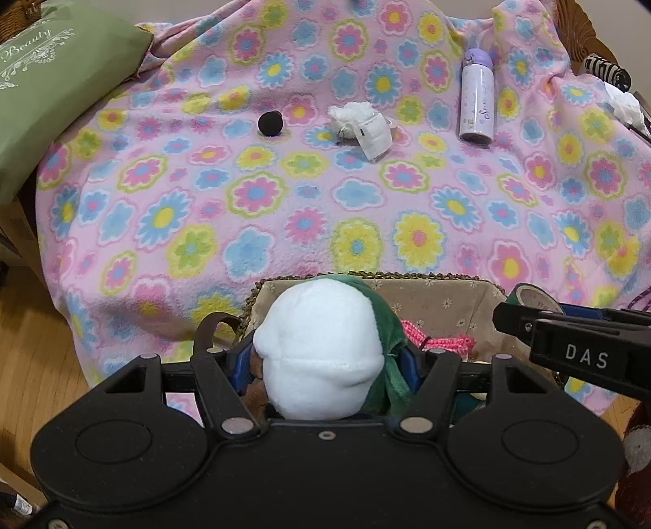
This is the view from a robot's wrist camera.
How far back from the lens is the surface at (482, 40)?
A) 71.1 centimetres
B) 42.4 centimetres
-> B
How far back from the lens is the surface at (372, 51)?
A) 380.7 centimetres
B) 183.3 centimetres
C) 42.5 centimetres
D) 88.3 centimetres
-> C
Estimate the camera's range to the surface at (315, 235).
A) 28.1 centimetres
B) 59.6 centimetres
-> A
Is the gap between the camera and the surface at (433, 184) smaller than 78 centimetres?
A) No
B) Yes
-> B
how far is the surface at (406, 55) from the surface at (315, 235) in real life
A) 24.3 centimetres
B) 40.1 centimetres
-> B
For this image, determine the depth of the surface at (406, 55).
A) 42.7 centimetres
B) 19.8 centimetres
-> A
